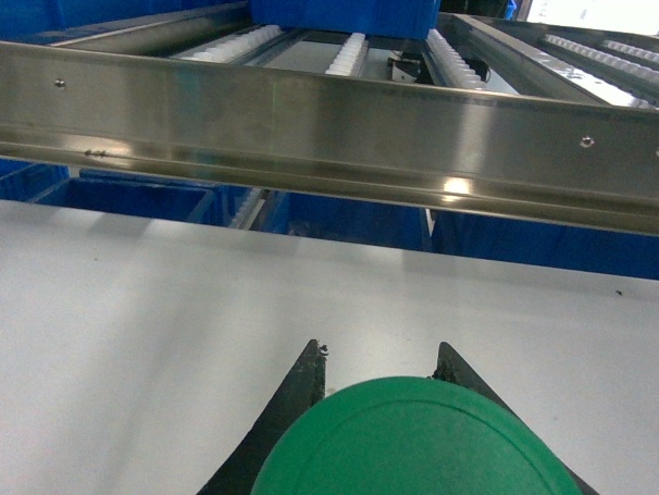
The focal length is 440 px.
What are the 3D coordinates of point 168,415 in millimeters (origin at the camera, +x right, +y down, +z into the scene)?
(-112, 116, 303)

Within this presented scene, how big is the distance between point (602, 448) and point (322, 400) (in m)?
0.318

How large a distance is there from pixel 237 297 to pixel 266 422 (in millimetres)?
313

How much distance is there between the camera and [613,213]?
1.162 feet

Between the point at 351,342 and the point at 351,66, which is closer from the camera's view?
the point at 351,342

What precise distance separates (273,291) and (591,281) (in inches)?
12.22

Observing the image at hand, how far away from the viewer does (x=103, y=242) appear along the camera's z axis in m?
0.438

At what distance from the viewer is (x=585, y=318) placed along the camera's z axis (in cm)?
39.1

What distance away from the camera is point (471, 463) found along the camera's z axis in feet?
0.230

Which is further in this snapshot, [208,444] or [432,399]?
[208,444]

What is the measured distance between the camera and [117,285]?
394mm

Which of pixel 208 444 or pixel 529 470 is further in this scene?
pixel 208 444

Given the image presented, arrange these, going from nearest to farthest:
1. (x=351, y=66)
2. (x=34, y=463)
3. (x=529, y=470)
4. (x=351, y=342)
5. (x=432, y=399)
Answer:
(x=529, y=470) → (x=432, y=399) → (x=34, y=463) → (x=351, y=342) → (x=351, y=66)

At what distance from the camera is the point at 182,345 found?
34.8 cm

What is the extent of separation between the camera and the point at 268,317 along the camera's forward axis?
373 millimetres

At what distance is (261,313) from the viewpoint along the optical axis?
0.376 meters

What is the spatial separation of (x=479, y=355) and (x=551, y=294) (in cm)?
11.5

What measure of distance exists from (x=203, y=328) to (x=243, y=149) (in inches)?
5.92

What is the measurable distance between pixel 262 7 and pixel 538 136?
2.014ft

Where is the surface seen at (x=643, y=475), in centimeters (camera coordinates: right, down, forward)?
(21.0, 15.3, 28.7)

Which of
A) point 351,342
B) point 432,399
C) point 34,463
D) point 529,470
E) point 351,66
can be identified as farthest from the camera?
point 351,66

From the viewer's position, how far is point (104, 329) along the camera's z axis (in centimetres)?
35.7

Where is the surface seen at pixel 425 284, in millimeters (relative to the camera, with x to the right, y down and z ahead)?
(91, 35, 411)
